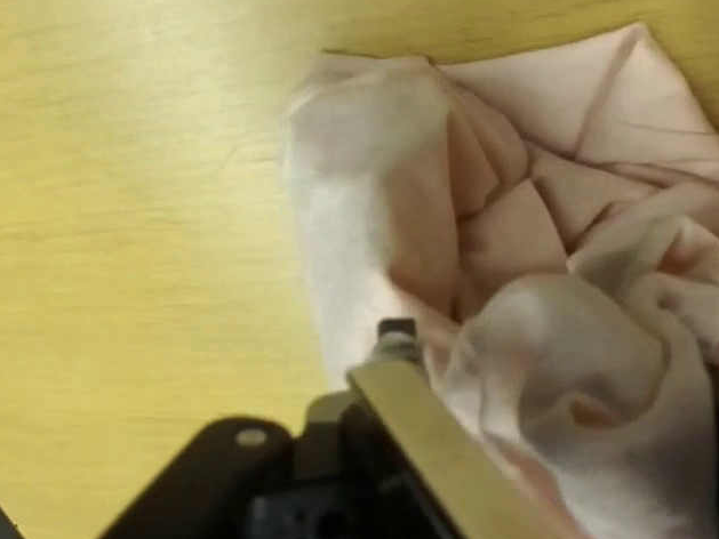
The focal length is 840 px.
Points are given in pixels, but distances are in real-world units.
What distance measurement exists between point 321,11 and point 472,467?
0.725 ft

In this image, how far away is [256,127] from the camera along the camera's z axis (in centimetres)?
32.6

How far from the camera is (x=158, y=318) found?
0.41 m

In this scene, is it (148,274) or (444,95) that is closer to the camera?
(444,95)

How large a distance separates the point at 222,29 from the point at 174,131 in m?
0.05

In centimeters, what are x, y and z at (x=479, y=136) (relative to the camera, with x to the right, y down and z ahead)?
(3.8, -4.2, 26.4)

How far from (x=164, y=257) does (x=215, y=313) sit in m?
0.04

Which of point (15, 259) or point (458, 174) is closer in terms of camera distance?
point (458, 174)

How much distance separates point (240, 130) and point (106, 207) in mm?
87

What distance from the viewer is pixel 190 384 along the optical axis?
1.425ft

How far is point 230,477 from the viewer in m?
0.11

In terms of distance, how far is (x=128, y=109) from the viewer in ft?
1.12

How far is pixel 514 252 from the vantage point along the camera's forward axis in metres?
0.26

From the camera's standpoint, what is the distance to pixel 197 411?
1.460 feet

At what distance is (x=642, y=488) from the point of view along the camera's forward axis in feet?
0.42

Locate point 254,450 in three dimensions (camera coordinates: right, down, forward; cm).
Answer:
(-1.4, 2.4, 11.3)

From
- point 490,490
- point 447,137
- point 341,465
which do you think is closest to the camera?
point 490,490
